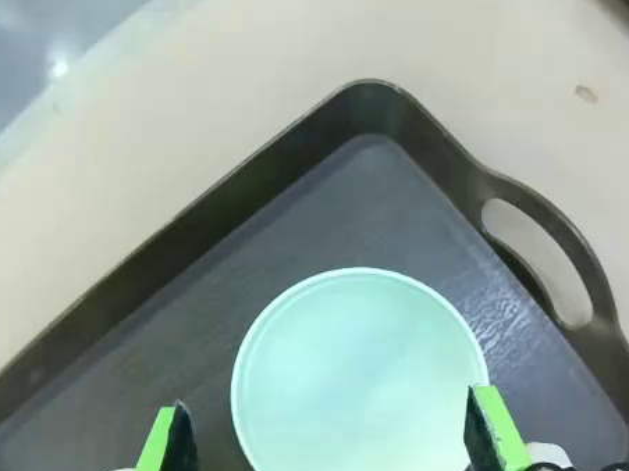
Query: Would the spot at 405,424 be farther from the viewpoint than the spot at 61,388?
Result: no
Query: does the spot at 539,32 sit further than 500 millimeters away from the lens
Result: no
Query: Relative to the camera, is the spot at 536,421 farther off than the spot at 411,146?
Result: no
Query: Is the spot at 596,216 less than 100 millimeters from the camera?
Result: no
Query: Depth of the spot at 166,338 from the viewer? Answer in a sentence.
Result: I'd estimate 286 millimeters.
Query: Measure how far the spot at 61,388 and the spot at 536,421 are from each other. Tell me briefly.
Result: Best guess: 287 millimeters.
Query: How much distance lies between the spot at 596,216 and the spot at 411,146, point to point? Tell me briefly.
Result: Straight line: 116 millimeters.
